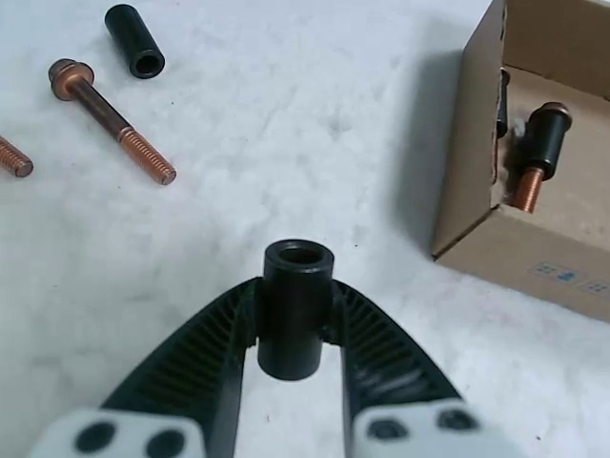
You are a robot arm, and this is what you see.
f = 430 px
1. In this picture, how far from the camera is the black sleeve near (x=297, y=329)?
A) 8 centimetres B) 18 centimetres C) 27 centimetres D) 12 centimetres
D) 12 centimetres
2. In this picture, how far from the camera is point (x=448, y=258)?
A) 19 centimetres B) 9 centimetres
A) 19 centimetres
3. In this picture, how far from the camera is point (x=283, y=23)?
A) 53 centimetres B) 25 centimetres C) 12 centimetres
B) 25 centimetres
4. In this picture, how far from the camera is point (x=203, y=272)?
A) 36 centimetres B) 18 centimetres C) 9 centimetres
B) 18 centimetres
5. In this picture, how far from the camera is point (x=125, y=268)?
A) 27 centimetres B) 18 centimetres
B) 18 centimetres
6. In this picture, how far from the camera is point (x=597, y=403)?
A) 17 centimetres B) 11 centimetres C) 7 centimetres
A) 17 centimetres
